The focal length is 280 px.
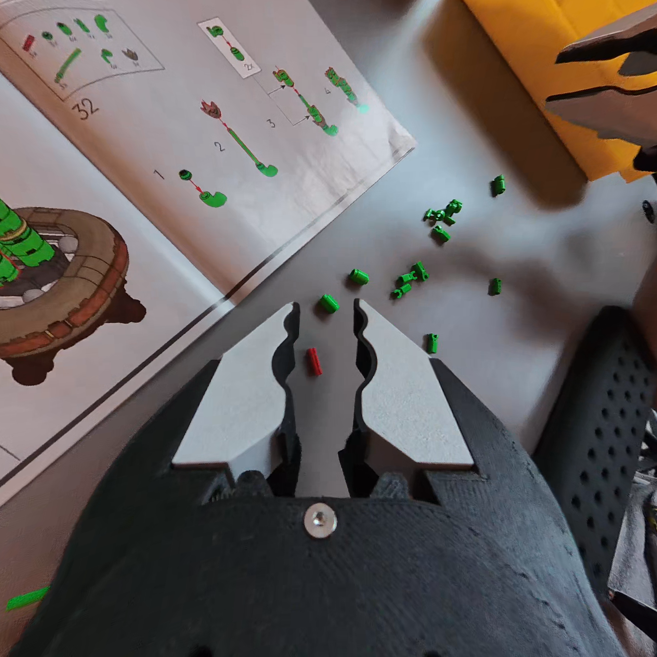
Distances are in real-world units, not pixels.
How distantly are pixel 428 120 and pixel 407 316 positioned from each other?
6.87 inches

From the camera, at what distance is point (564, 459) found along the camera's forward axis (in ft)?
0.69

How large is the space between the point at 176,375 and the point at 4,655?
0.11 m

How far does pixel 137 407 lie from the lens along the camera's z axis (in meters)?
0.12

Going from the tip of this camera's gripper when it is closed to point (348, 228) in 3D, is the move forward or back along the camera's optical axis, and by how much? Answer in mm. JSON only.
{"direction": "forward", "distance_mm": 30}

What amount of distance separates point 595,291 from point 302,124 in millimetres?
348

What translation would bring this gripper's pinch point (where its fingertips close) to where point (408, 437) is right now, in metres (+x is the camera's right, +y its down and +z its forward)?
(0.021, 0.042, -0.084)

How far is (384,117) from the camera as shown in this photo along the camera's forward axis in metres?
0.21

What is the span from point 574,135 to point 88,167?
44.9 centimetres

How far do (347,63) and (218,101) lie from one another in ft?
0.37

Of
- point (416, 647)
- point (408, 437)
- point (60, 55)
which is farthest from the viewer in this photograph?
point (60, 55)

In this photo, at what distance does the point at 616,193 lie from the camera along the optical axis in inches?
14.38

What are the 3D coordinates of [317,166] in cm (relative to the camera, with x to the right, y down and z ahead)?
(-0.7, -10.6, 18.0)

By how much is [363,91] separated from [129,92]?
0.16 m

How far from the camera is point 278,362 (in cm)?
9.6

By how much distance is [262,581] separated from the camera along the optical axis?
0.04 metres

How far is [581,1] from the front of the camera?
239 millimetres

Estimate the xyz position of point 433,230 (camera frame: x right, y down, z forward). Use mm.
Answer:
(81, -76, 214)

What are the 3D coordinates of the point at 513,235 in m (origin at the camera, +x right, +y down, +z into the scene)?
(0.172, -0.086, 0.257)

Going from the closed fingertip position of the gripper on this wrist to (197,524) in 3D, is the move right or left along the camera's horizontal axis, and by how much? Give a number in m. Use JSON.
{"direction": "left", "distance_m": 0.023}

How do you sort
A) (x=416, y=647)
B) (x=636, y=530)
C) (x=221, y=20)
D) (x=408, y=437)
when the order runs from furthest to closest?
1. (x=636, y=530)
2. (x=221, y=20)
3. (x=408, y=437)
4. (x=416, y=647)

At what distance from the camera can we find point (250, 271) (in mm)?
145

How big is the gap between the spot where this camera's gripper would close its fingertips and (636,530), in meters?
0.37

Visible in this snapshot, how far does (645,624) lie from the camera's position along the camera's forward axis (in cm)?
20.2

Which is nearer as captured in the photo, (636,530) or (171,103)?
(171,103)

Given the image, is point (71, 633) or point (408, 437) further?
point (408, 437)

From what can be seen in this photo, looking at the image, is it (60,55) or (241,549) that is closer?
(241,549)
